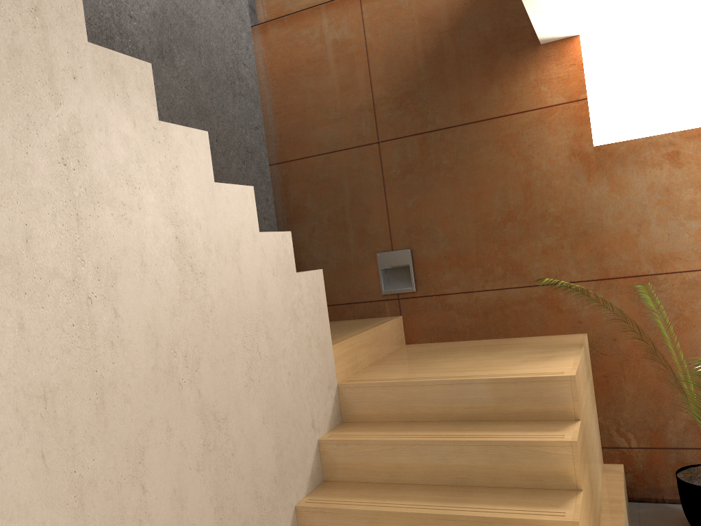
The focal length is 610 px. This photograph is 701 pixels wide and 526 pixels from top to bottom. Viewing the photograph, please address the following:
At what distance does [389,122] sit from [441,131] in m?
0.34

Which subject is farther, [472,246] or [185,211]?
[472,246]

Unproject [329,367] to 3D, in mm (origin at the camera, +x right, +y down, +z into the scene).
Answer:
(-96, 478, 2780)

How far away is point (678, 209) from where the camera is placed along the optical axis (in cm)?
311

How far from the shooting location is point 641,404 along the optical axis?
10.6 ft

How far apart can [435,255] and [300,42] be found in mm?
1628

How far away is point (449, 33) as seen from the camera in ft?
11.6

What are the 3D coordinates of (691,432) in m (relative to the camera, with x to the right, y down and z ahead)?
(1.77, 0.88, 3.14)

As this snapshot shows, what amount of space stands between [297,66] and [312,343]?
2072 mm

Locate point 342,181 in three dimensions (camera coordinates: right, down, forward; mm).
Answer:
(-50, -519, 3850)

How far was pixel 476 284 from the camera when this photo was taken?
3548mm

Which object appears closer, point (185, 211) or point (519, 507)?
point (185, 211)

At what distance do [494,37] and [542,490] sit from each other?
2424 millimetres

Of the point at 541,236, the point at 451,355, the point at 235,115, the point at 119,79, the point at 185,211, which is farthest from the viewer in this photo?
the point at 235,115

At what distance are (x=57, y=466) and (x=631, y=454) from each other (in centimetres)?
291

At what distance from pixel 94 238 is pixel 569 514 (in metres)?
1.71

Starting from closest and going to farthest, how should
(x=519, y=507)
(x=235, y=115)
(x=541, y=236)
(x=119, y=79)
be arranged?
(x=119, y=79), (x=519, y=507), (x=541, y=236), (x=235, y=115)

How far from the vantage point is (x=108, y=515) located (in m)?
1.56

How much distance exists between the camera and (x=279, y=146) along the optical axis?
4.02m

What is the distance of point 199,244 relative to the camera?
2.02 meters

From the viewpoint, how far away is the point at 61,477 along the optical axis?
4.76ft

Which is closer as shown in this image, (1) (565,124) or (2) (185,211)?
(2) (185,211)

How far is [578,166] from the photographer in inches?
129
